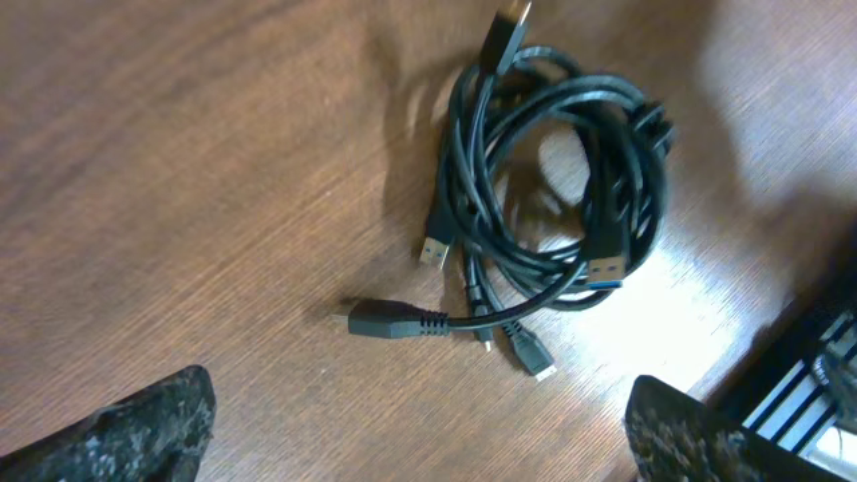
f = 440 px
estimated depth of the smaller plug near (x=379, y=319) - 18.8 centimetres
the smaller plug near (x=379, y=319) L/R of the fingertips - left
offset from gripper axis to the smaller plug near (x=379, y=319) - left 2.1 centimetres / down 4.1 centimetres
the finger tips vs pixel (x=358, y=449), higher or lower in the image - higher
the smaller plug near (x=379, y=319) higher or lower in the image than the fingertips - higher
